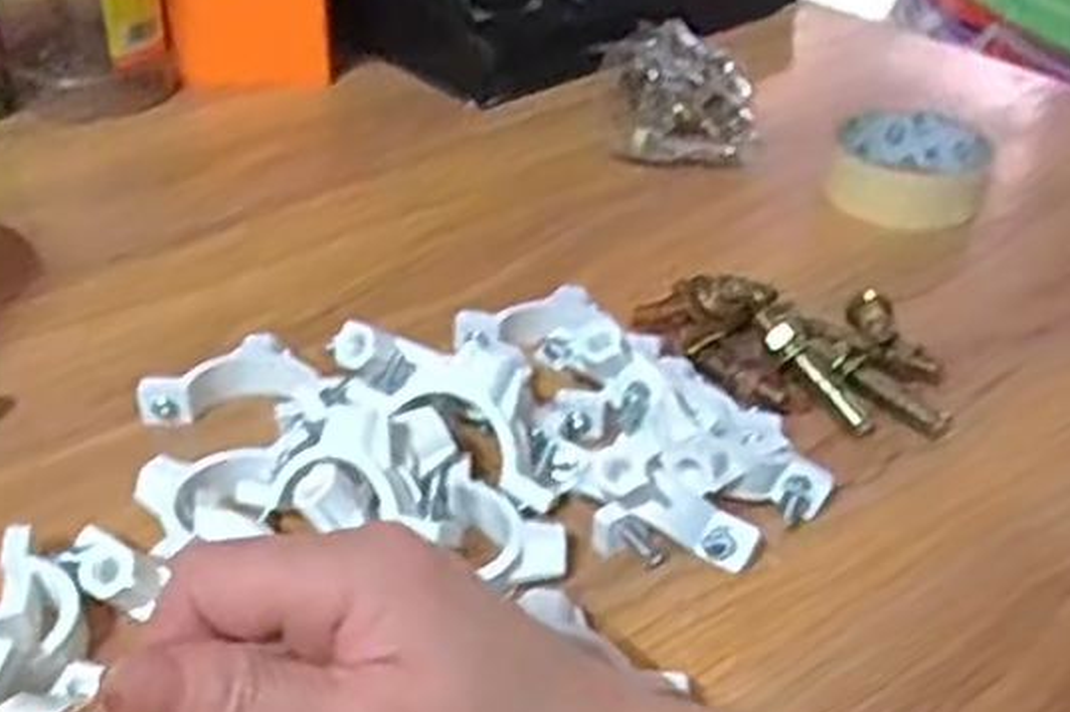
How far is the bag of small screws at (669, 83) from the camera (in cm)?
72.2
